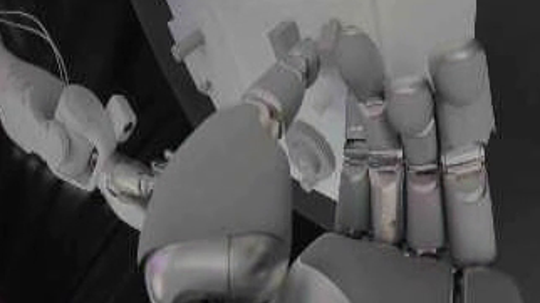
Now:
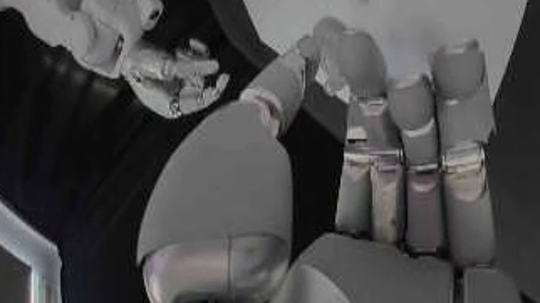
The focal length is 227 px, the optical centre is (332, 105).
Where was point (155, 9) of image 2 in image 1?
[128, 121]
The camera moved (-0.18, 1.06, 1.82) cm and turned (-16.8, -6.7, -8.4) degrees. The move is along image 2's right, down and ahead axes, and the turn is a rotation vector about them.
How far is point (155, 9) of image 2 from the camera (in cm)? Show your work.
In image 1: (128, 121)
Lens distortion: too large to triangulate
Depth by eye ≈ 25.3 cm
